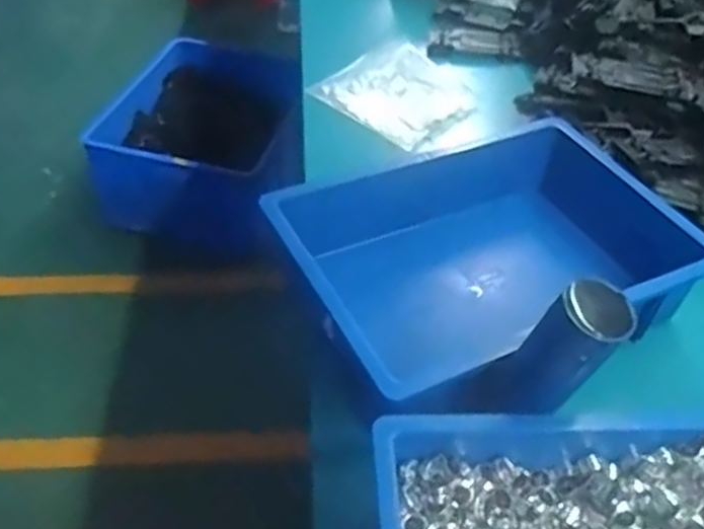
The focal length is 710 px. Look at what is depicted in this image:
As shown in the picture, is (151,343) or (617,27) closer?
(617,27)

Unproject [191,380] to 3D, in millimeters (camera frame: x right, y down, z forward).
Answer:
(-446, 323, 1961)

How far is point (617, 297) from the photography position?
595 millimetres

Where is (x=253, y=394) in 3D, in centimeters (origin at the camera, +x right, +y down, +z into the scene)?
(-28.2, 37.3, 202.1)

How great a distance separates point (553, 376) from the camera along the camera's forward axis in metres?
0.64

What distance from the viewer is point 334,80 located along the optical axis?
126.5 centimetres

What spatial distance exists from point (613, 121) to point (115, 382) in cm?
139.9

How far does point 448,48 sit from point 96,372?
3.966ft

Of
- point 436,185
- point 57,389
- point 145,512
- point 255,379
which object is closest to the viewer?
point 436,185

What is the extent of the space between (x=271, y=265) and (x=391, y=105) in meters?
0.85

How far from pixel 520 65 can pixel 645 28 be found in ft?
0.89

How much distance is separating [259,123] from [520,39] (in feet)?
3.67

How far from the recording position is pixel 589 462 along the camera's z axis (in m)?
0.65

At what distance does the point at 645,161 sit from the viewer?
3.139 ft

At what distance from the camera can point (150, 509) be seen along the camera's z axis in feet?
3.62

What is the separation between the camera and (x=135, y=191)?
1.96 metres

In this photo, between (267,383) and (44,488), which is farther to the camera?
(267,383)

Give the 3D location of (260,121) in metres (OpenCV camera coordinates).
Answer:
(-0.302, -0.474, 2.341)

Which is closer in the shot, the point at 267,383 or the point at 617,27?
the point at 617,27

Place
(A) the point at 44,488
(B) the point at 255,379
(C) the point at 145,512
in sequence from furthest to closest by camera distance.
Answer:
(B) the point at 255,379 > (A) the point at 44,488 > (C) the point at 145,512

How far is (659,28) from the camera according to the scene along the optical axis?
1.20m

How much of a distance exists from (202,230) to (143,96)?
0.49 m

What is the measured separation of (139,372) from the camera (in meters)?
1.90
